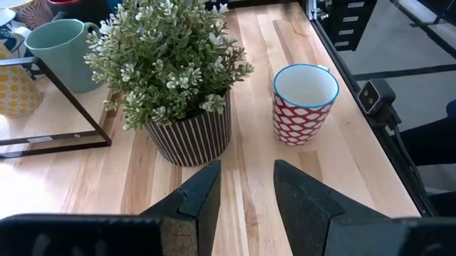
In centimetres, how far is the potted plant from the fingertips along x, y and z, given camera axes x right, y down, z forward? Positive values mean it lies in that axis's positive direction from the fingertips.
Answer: [-7.4, -9.2, 12.1]
